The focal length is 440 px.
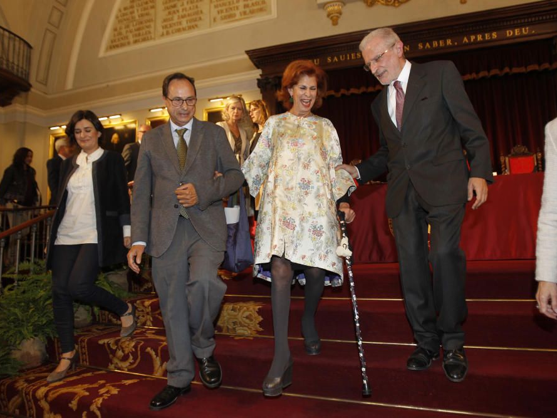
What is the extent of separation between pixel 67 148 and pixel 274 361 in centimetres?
506

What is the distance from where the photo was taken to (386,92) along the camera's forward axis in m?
2.59

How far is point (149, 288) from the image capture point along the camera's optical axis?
15.3 ft

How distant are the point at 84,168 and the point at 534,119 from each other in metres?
7.53

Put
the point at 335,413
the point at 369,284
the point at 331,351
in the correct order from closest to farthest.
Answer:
the point at 335,413
the point at 331,351
the point at 369,284

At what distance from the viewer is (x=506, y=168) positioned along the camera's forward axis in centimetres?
562

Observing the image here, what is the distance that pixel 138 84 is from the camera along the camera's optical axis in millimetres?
10105

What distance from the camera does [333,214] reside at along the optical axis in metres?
2.57

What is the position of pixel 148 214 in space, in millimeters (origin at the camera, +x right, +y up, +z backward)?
(-770, -30, -2585)

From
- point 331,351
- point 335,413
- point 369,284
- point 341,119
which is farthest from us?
point 341,119

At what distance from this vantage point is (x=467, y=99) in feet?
7.75

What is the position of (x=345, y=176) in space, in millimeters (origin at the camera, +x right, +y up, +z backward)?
(411, 200, -2678)

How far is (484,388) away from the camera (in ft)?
7.02

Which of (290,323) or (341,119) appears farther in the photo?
(341,119)

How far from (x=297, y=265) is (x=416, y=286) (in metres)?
0.67

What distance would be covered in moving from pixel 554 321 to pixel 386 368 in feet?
3.52

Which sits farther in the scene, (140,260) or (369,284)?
(369,284)

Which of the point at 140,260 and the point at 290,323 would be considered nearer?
the point at 140,260

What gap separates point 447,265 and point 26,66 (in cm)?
1150

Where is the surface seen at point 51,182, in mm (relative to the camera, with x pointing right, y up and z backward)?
(-2150, 249, -4141)

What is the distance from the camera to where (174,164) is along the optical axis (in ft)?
8.43

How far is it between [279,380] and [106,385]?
4.47ft

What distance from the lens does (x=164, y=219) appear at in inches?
97.8
